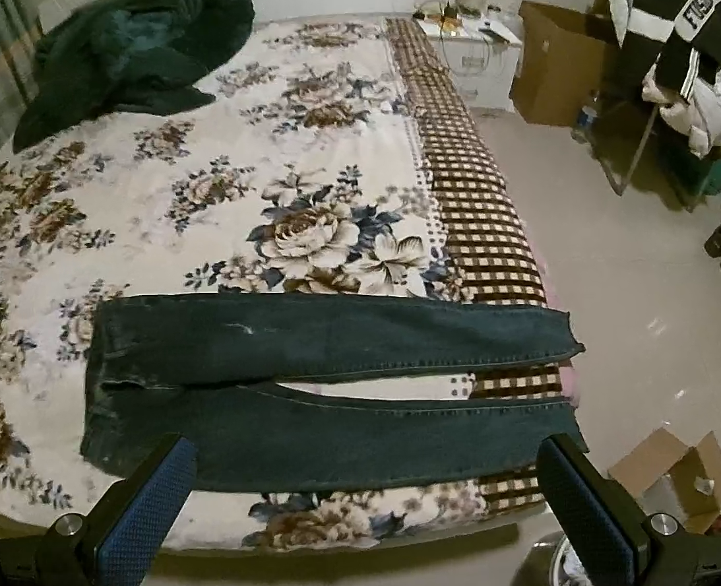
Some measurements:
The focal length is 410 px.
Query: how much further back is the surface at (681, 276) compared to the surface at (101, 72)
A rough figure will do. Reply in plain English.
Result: Behind the surface at (101, 72), at a greater camera distance, sits the surface at (681, 276), by 40 centimeters.
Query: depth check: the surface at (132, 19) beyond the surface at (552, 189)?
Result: no
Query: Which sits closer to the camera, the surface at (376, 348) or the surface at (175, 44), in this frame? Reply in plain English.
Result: Comparing how far the surface at (376, 348) and the surface at (175, 44) are from the camera, the nearer is the surface at (376, 348).
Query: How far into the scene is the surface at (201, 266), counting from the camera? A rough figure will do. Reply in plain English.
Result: The distance from the camera to the surface at (201, 266) is 71 centimeters.
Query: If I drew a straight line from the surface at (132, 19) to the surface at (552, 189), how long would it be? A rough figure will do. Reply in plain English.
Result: The surface at (132, 19) and the surface at (552, 189) are 175 centimeters apart.
